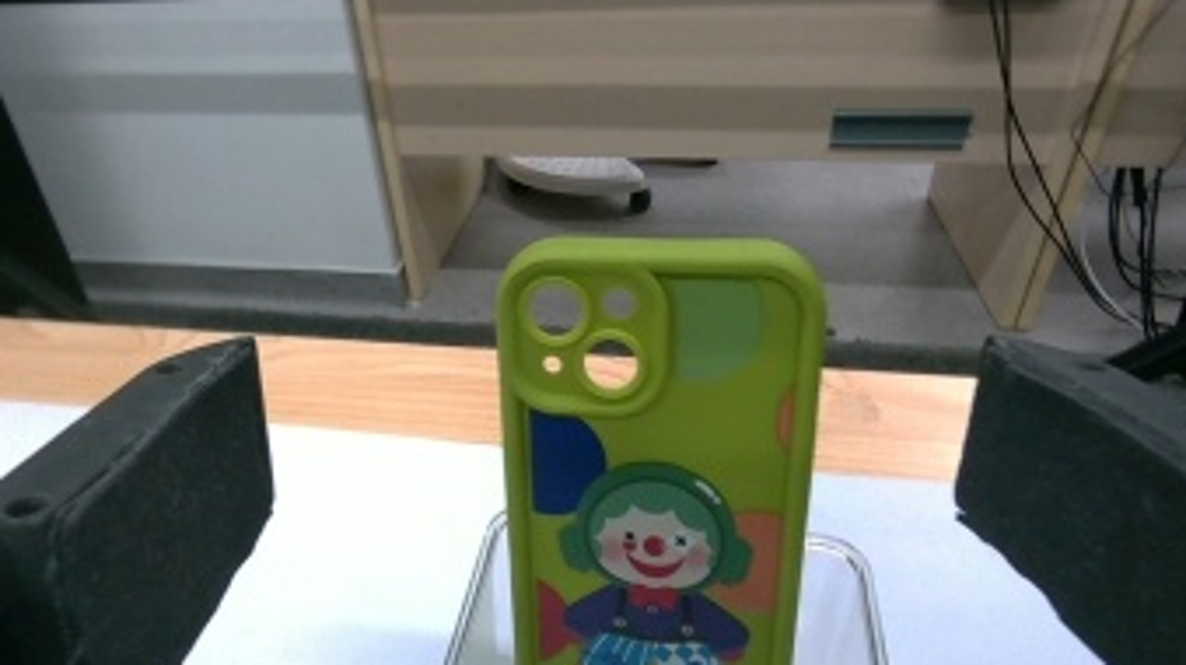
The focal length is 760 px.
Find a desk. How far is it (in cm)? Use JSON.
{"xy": [788, 57], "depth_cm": 120.9}
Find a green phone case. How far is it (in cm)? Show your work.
Pixel: (655, 481)
Endpoints: (505, 488), (809, 488)
Span in the image = 809 - 505 = 304 px
Real span ≈ 7.6 cm
Depth = focal length × real span / span in the image = 760 × 7.6 / 304 = 19.0 cm
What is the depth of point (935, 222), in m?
1.779
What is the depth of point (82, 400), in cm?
41.5
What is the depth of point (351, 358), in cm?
43.6
